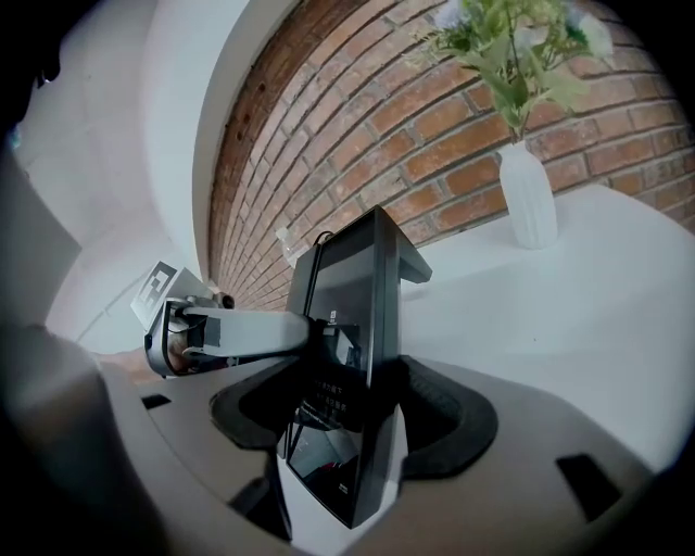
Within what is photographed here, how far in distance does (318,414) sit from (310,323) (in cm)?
6.8

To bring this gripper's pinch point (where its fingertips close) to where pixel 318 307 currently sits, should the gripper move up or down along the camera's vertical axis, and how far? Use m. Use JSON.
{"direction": "up", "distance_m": 0.029}

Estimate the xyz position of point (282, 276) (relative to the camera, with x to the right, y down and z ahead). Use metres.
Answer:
(-0.330, -0.001, 0.786)

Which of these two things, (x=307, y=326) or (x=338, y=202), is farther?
(x=338, y=202)

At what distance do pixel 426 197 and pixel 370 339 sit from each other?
0.325 m

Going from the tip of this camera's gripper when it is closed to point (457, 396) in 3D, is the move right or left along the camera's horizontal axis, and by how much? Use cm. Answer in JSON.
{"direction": "right", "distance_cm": 5.4}

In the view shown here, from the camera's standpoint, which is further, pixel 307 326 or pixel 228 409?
pixel 307 326

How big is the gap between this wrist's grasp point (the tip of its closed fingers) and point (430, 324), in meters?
0.206

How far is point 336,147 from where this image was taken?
32.1 centimetres

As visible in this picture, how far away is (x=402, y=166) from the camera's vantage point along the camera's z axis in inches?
11.34

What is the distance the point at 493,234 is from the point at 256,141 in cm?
67.8

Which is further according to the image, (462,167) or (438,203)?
(438,203)

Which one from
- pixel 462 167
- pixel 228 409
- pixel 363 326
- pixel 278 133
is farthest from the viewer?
pixel 278 133

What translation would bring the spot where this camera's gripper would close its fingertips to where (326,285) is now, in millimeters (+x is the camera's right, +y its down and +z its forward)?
(-11, -46, 20)

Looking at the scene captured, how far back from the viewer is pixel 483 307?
19.6cm

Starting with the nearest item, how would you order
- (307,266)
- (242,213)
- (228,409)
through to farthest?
1. (228,409)
2. (307,266)
3. (242,213)

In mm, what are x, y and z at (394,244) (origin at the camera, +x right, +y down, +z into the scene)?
(34, -23, 118)

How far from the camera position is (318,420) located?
0.313ft

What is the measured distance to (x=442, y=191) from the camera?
0.279 m

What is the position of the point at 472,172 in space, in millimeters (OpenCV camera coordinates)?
(229, -193, 229)

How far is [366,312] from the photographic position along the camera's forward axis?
10.0 cm

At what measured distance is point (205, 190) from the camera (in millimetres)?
586

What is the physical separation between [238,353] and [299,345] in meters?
0.042

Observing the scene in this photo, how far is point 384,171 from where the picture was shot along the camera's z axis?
1.015 ft

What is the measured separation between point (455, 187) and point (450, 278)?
179mm

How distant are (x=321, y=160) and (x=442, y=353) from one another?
479 mm

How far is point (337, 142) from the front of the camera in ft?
1.031
